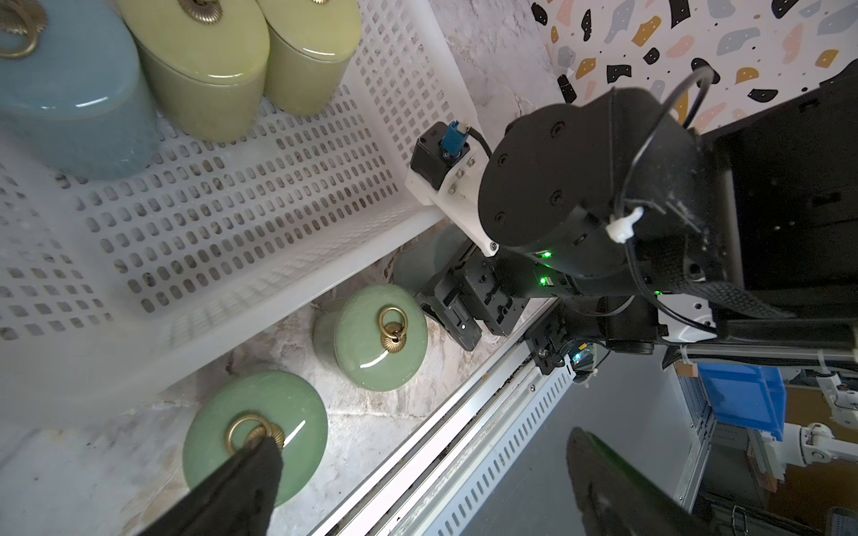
Q: Viewing the camera frame correctly, on which side of the gripper is the pale blue tea canister seen at [76, 101], right or left?
A: left
Q: If a vertical line through the gripper splits the frame and I delete the piece holding the pale blue tea canister seen at [76, 101], is it the right or left piece that gets deleted?
A: left
Q: Does the part of the white lattice basket seen at [153, 266] fall inside the left half of the frame?
A: yes
Q: Is the part of the white lattice basket seen at [153, 266] lost if only the right half of the frame is kept?
A: yes
